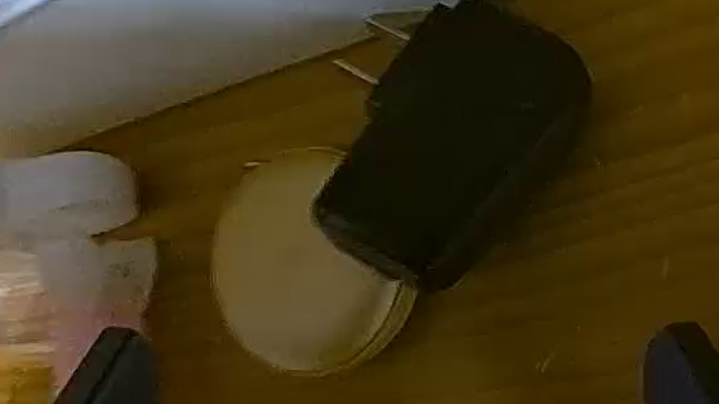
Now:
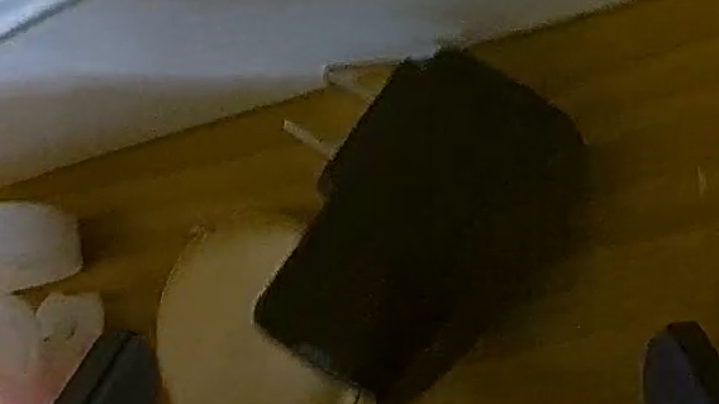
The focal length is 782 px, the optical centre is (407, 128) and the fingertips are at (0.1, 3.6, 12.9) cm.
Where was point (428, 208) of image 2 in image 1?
[458, 120]
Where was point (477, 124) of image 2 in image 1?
[497, 54]
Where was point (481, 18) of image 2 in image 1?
out of view
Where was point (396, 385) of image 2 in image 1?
[436, 267]
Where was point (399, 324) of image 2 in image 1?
[434, 222]
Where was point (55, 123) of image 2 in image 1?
[119, 72]
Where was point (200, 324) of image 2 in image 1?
[252, 248]
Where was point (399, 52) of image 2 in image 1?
[430, 0]
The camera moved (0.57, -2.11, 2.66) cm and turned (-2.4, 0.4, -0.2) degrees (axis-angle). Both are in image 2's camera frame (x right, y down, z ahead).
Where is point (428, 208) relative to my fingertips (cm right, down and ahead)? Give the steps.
Match in image 1: (458, 120)
Lens distortion: small
With the camera's turn undone = (458, 120) rotated by (2.4, -0.4, 0.2) degrees = (453, 87)
Shift in y = 87 - 208 = -121 px
Pixels from centre = 87 - 128 = -41 px
Depth = (focal length * move down - pixels from centre * move ahead) / shift = (782 * (-2.11) - (-41) * 2.66) / (-121) = (-1650.02 - (-109.06)) / (-121) = -1540.96 / (-121) = 12.7 cm
Right of the camera = (x - centre x) * depth / focal length = (428 - 407) * 12.7 / 782 = 0.3 cm
Down from the camera = (y - centre y) * depth / focal length = (208 - 128) * 12.7 / 782 = 1.3 cm
From the fingertips = (right, down, depth) - fingertips = (0.3, 1.3, 12.7) - (0.1, 3.6, 12.9) = (0.2, -2.3, -0.2) cm
Would the fingertips close on that exact spot? no
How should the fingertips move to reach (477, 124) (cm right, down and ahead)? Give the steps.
Match in image 1: (497, 54)
Lens distortion: small
With the camera's turn undone = (497, 54) rotated by (2.4, -0.4, 0.2) degrees = (492, 21)
Shift in y = 21 - 124 = -103 px
Pixels from centre = 21 - 128 = -107 px
Depth = (focal length * move down - pixels from centre * move ahead) / shift = (782 * (-2.11) - (-107) * 2.66) / (-103) = (-1650.02 - (-284.62)) / (-103) = -1365.4 / (-103) = 13.3 cm
Right of the camera = (x - centre x) * depth / focal length = (477 - 407) * 13.3 / 782 = 1.2 cm
Down from the camera = (y - centre y) * depth / focal length = (124 - 128) * 13.3 / 782 = -0.1 cm
From the fingertips = (right, down, depth) - fingertips = (1.2, -0.1, 13.3) - (0.1, 3.6, 12.9) = (1.1, -3.7, 0.4) cm
Would the fingertips close on that exact spot? no
